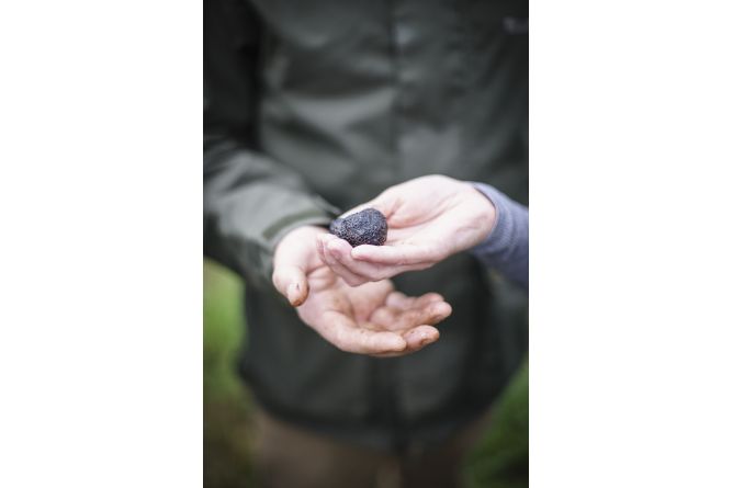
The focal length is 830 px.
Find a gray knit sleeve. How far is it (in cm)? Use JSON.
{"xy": [506, 237], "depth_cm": 77.5}
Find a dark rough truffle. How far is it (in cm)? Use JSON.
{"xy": [362, 228], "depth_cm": 72.1}
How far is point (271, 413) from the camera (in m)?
0.935
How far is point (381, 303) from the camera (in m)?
0.779
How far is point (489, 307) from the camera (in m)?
0.895
